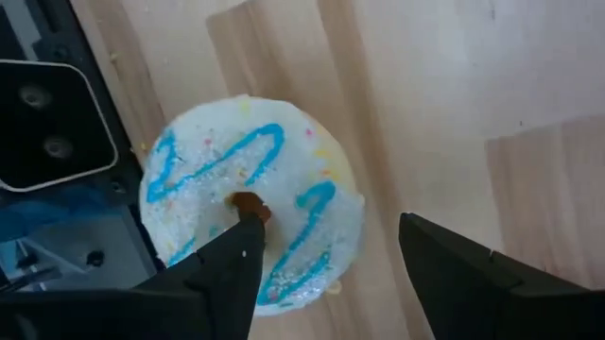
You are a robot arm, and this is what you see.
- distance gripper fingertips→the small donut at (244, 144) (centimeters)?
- Approx. 4.2 cm
